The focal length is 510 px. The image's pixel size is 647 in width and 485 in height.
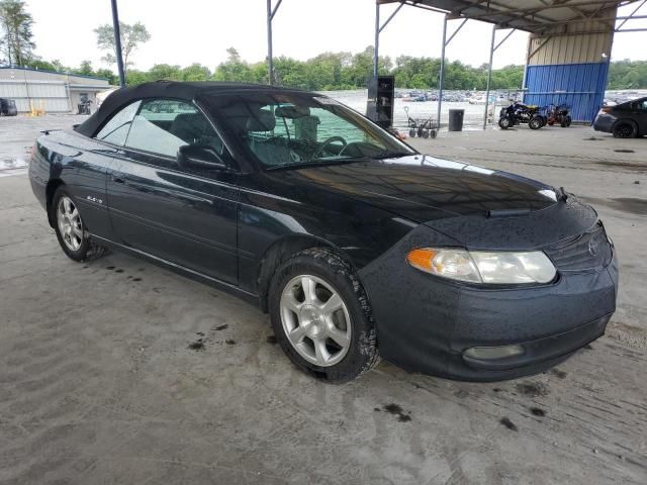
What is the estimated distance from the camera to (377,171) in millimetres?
2824

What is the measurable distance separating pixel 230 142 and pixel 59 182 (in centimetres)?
203

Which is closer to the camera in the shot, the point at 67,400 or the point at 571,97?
the point at 67,400

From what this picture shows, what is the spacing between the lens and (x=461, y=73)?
215ft

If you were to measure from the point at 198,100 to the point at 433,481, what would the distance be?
7.69ft

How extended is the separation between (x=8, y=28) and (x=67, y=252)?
90.0 meters

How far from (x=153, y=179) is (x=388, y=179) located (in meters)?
1.46

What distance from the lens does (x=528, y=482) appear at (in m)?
1.89

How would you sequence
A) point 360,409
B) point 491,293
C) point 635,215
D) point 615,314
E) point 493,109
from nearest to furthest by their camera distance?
point 491,293 < point 360,409 < point 615,314 < point 635,215 < point 493,109

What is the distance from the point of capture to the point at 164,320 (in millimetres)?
3201

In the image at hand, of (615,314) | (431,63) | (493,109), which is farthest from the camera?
(431,63)

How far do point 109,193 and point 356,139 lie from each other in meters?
1.70

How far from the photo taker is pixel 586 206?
2.69 m

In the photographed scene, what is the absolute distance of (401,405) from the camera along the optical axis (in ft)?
7.74

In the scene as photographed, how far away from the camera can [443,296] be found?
1996 millimetres

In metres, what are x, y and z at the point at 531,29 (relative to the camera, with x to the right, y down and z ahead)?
(9.54, -9.77, 23.39)

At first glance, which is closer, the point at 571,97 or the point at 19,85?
the point at 571,97

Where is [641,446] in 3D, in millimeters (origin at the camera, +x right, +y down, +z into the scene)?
(1302, 834, 2086)

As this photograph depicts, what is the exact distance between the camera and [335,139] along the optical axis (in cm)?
325

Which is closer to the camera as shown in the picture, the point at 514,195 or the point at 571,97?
the point at 514,195

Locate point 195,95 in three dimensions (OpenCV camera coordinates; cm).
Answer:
(-76, -88, 303)

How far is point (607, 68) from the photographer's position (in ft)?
73.8

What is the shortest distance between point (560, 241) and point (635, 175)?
27.7 ft
